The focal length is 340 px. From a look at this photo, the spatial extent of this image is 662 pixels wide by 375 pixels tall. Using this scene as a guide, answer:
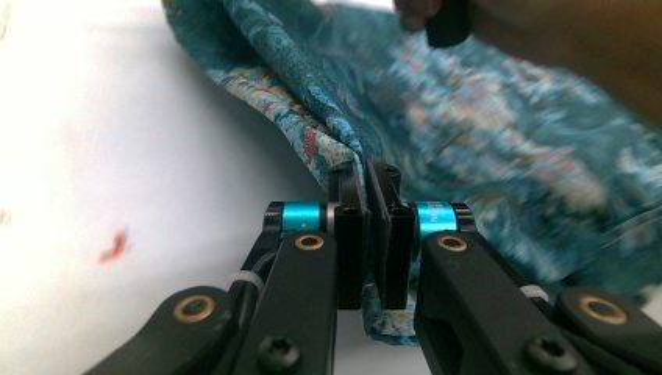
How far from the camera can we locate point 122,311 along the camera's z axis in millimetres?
114

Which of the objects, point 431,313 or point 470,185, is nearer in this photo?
point 431,313

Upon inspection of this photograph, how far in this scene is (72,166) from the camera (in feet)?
0.46

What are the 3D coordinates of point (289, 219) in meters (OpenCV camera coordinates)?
(-0.011, 0.008, 0.089)

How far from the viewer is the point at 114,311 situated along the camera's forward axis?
11.3 cm

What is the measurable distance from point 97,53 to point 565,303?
23.7cm

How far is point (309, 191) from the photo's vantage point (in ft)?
0.57

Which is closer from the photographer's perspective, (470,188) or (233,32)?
(233,32)

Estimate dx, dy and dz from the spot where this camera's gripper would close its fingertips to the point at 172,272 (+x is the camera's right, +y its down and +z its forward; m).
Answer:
(-0.069, 0.025, 0.014)

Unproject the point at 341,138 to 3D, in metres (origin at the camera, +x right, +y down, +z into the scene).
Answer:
(0.004, -0.018, 0.121)

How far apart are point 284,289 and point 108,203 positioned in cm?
11.2

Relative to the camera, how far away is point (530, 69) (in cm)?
38.2

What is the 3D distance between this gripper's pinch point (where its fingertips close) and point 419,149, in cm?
13.0

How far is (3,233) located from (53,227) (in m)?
0.01

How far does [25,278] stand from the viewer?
0.11 metres

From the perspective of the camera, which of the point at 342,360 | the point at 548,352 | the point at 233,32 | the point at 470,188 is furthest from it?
the point at 470,188

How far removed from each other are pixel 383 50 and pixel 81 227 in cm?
25.5

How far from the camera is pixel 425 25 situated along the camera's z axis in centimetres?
18.0

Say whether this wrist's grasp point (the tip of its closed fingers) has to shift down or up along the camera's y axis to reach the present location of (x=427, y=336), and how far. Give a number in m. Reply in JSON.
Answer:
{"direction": "down", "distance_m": 0.026}

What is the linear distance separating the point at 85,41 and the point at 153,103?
63 millimetres

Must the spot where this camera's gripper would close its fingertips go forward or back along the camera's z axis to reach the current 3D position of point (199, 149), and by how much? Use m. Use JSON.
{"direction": "forward", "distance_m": 0.056}

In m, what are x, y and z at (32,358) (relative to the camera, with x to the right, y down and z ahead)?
(-0.088, 0.050, 0.099)

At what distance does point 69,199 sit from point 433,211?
0.449ft

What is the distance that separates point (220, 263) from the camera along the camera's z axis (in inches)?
5.34

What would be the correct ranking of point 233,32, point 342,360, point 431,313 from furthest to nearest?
point 233,32
point 342,360
point 431,313

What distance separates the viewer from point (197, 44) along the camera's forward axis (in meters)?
0.18

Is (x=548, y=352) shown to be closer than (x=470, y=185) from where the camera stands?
Yes
